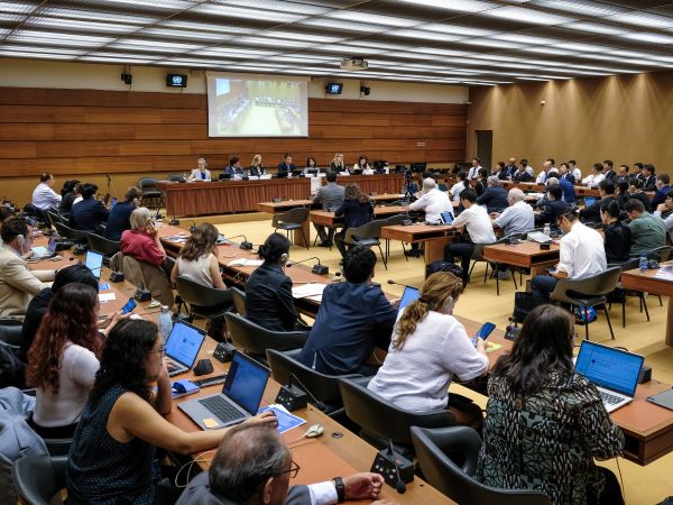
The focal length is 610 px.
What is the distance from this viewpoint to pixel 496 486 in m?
2.32

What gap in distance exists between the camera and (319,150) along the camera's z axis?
697 inches

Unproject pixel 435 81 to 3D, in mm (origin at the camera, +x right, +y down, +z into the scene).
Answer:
(3038, -5230, 18494)

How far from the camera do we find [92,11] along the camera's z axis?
7544mm

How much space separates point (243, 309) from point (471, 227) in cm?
398

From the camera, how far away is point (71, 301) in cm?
284

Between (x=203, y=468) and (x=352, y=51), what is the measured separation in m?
10.1

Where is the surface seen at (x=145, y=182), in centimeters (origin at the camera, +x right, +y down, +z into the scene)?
(-453, -166, 1450)

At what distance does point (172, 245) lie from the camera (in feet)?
25.0

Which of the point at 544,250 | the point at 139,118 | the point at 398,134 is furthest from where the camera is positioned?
the point at 398,134

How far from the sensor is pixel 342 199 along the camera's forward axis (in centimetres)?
1024

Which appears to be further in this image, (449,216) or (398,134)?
(398,134)

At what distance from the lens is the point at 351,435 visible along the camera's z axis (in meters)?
2.54

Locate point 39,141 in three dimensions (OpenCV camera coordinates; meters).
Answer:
(-6.68, -2.49, 13.84)

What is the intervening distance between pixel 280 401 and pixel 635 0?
6576 millimetres

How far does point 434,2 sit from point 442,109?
13355mm

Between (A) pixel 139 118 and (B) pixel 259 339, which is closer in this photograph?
(B) pixel 259 339

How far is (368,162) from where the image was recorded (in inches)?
729

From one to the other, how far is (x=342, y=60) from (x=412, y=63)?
1.70 metres

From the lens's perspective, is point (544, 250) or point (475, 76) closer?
point (544, 250)

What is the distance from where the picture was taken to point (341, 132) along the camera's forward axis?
59.3 feet

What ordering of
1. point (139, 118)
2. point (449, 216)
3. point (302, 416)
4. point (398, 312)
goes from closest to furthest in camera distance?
1. point (302, 416)
2. point (398, 312)
3. point (449, 216)
4. point (139, 118)

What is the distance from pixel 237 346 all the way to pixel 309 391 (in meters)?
1.46
